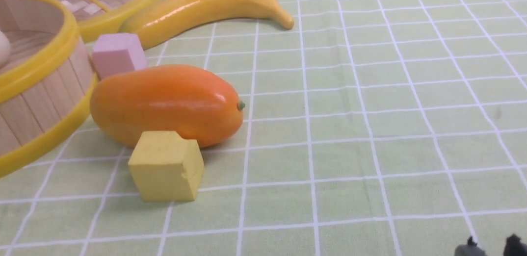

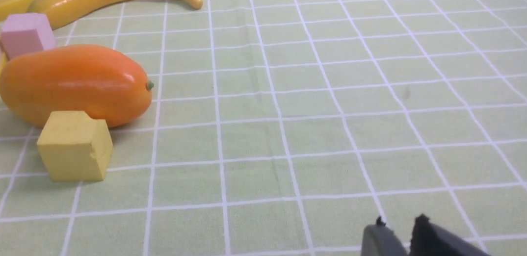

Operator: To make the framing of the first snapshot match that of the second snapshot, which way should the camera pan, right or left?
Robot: right
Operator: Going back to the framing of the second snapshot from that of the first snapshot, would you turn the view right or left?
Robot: right
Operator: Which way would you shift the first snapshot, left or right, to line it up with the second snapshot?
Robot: left
